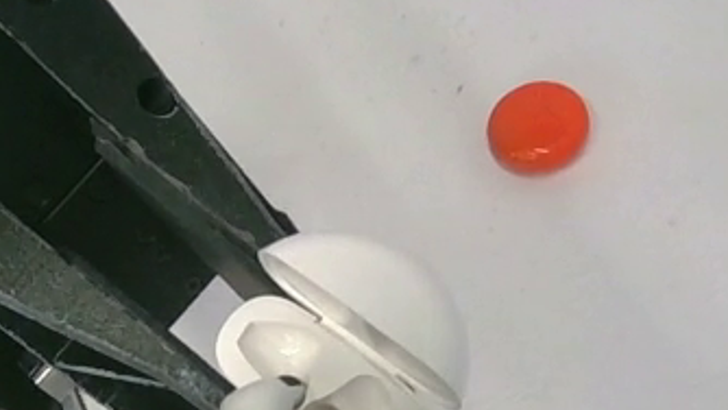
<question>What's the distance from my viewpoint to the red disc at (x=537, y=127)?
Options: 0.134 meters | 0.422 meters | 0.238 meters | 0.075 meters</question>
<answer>0.422 meters</answer>
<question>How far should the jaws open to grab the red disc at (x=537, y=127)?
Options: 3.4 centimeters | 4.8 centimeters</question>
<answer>4.8 centimeters</answer>
